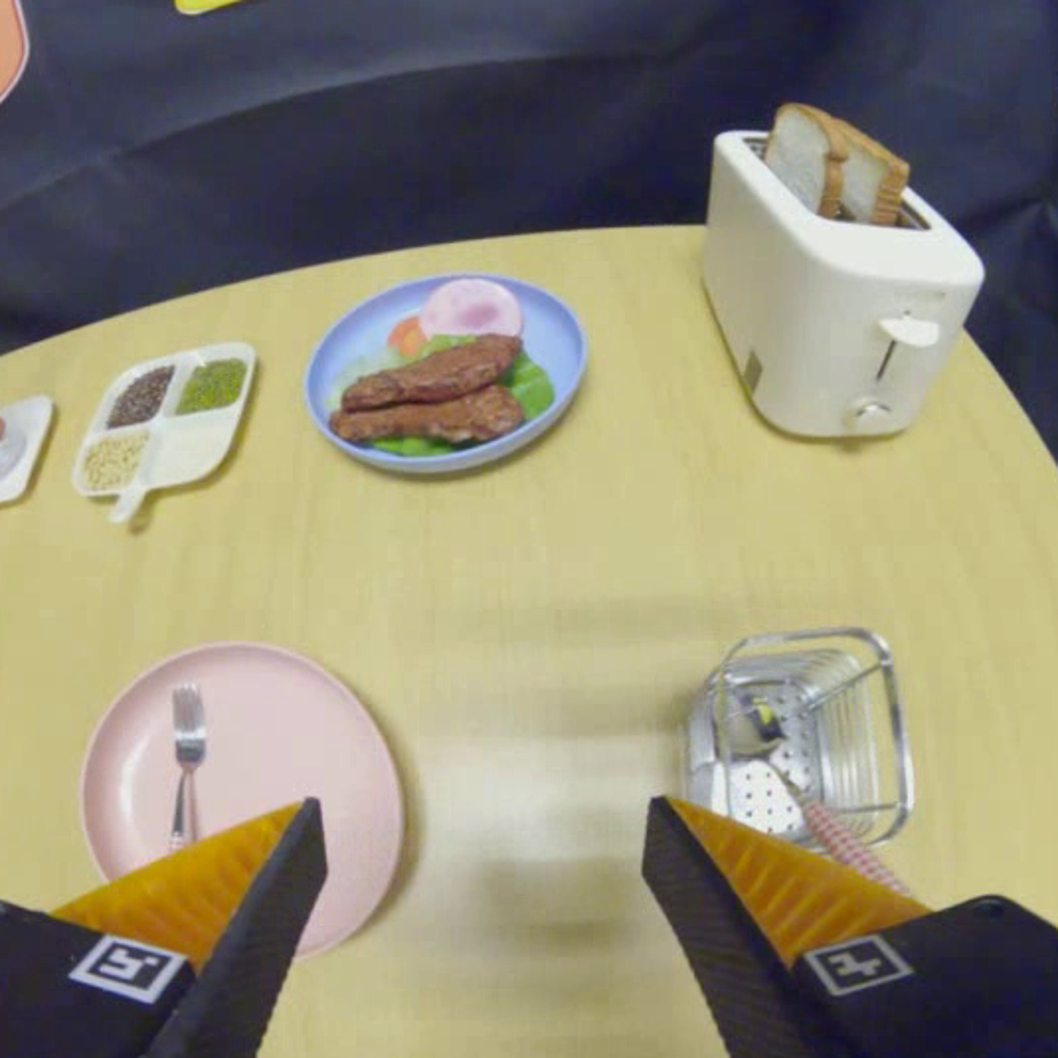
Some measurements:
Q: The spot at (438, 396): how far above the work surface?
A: 3.6 centimetres
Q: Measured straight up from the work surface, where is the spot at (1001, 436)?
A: 0.0 centimetres
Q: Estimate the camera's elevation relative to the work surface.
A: 33.6 centimetres
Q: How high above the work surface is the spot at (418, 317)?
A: 1.8 centimetres
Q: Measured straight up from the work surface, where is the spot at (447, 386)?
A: 4.1 centimetres
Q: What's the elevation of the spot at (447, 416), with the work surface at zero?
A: 3.4 centimetres
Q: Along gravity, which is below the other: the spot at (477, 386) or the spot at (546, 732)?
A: the spot at (546, 732)
